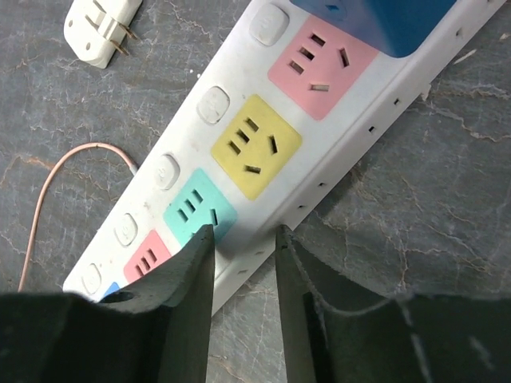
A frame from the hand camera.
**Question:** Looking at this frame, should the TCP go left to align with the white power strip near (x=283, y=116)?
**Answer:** no

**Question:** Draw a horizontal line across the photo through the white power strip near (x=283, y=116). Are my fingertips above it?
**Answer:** No.

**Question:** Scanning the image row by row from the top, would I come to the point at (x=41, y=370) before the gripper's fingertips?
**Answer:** No.

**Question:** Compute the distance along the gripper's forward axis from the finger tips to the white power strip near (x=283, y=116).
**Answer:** 2.9 centimetres from the fingertips.

